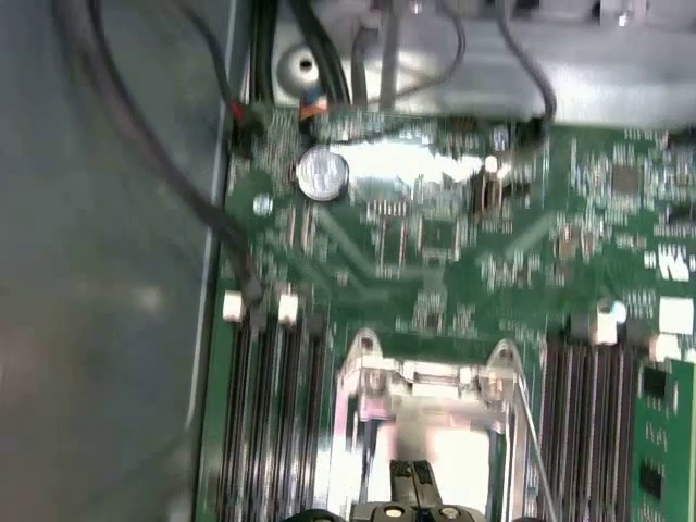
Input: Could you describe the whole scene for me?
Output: A green motherboard sits inside a grey metal enclosure, with dark cables running along the top and left. A shiny metal processor socket sits between two banks of dark memory slots, and a round silver battery is near the upper left of the board. A dark gripper pokes in from the bottom, in front of the socket, and bright light reflects off several surfaces.
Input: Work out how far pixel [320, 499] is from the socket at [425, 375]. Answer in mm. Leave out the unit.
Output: 62
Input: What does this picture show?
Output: It shows a slightly blurry view down into a metal computer case holding a green motherboard, with a dark gripper at the bottom edge.
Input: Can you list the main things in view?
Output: Circuit board, processor socket, memory slots, coin battery, cables, metal case, gripper tip
